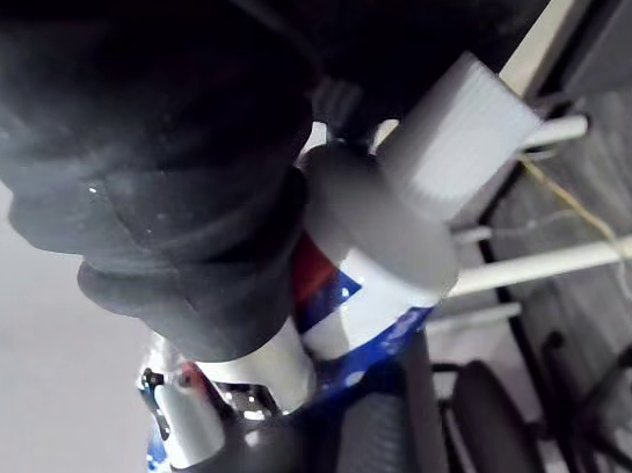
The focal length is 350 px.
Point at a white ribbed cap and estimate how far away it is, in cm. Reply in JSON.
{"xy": [471, 123], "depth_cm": 7.7}
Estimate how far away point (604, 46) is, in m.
0.306
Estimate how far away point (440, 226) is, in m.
0.113
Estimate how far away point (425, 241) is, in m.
0.109
